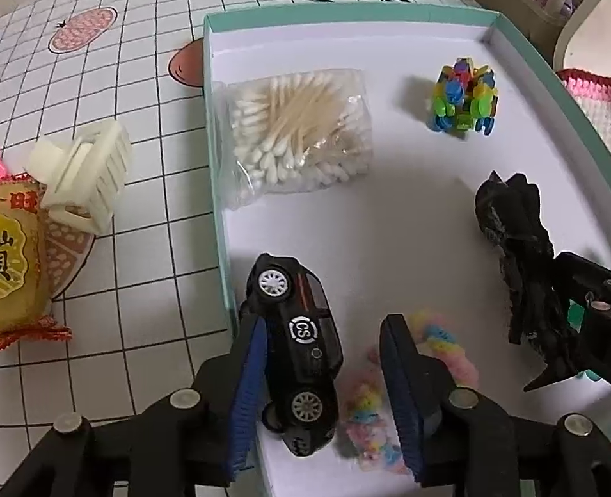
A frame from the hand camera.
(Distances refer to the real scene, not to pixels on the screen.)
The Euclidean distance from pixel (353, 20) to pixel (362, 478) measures 273 millimeters.
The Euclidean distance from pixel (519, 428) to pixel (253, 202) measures 150 millimeters.
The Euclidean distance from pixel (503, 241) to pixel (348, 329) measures 79 millimeters.
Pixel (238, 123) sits 183 millimeters from the camera.
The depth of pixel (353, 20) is 243 millimeters.
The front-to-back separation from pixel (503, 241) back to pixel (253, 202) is 27 millimeters.
